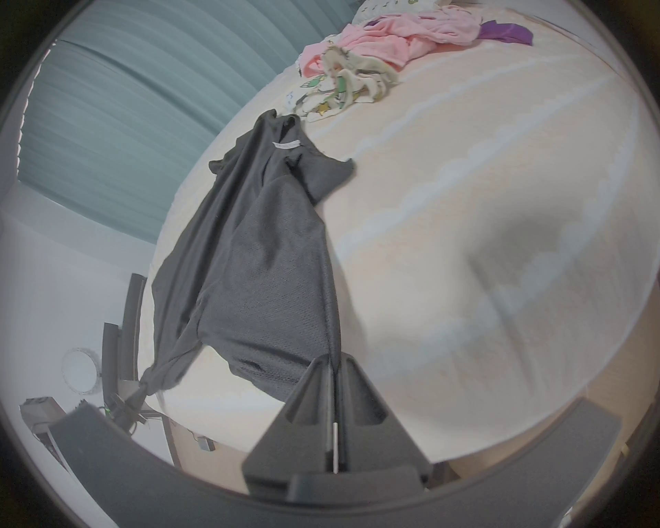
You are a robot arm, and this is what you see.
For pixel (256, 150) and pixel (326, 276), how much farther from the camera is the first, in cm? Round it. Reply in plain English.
The camera's distance to pixel (256, 150) is greater than its distance to pixel (326, 276) by 14 centimetres.
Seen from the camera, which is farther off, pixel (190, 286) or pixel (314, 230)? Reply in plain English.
Between pixel (190, 286) and pixel (314, 230), the greater distance from the camera belongs to pixel (190, 286).
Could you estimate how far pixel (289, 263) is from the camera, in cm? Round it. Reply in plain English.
The z-distance from the camera to pixel (289, 263) is 12 centimetres.
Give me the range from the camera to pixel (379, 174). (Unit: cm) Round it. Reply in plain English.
Relative to the camera, pixel (379, 174) sits at a depth of 12 centimetres.
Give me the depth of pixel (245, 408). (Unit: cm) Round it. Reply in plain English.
In camera coordinates, pixel (245, 408) has a depth of 12 centimetres.
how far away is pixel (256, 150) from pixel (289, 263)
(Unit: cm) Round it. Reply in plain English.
Pixel (289, 263) and pixel (256, 150) sit about 24 centimetres from each other.
